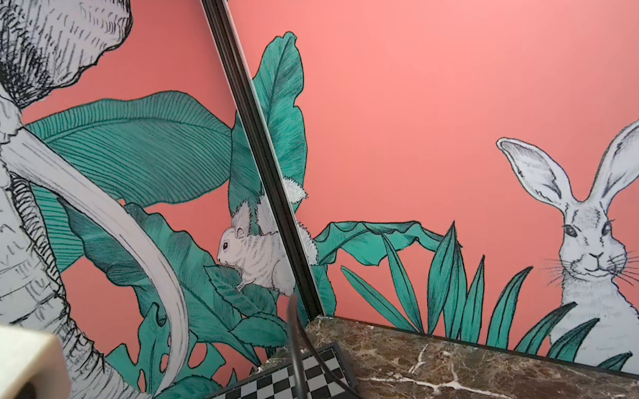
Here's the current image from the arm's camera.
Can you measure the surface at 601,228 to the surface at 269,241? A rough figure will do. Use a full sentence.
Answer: The distance from the surface at 601,228 to the surface at 269,241 is 56 centimeters.
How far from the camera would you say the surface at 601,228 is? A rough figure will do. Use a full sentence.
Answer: Relative to the camera, the surface at 601,228 sits at a depth of 43 centimeters.
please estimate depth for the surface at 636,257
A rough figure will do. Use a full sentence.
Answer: The surface at 636,257 has a depth from the camera of 42 centimeters.
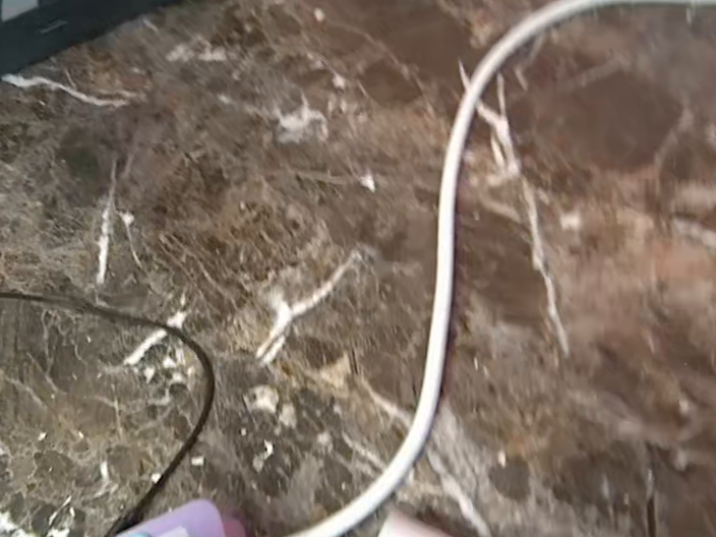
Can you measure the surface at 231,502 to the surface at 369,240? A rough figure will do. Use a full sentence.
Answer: The distance from the surface at 231,502 to the surface at 369,240 is 13 centimeters.
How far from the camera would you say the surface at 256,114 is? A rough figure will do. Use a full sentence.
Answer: Relative to the camera, the surface at 256,114 sits at a depth of 40 centimeters.
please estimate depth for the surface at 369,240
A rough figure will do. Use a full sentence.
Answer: The surface at 369,240 has a depth from the camera of 34 centimeters.
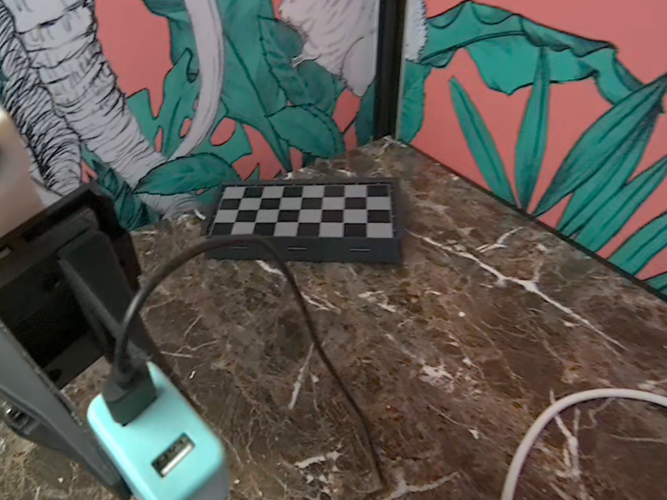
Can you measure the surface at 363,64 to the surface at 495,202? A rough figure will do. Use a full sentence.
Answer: The distance from the surface at 363,64 to the surface at 495,202 is 29 centimeters.
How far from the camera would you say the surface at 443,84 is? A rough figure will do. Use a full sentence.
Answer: Relative to the camera, the surface at 443,84 sits at a depth of 78 centimeters.
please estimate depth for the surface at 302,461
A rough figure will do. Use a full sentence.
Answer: The surface at 302,461 has a depth from the camera of 43 centimeters.
